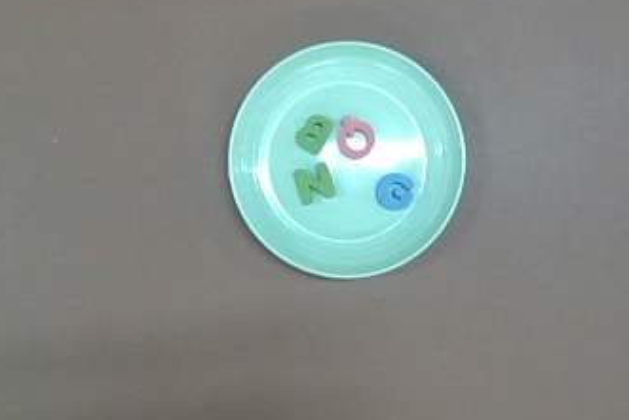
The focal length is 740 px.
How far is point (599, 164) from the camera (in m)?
0.63
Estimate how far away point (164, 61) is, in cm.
64.2
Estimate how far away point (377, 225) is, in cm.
63.4
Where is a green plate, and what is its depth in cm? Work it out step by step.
Position in the image: (348, 141)
Edges: (228, 160), (464, 160)
Size in pixels = 464 − 228 = 236 px
Real size ≈ 19.8 cm
Depth = focal length × real size / size in pixels = 740 × 19.8 / 236 = 62.1 cm
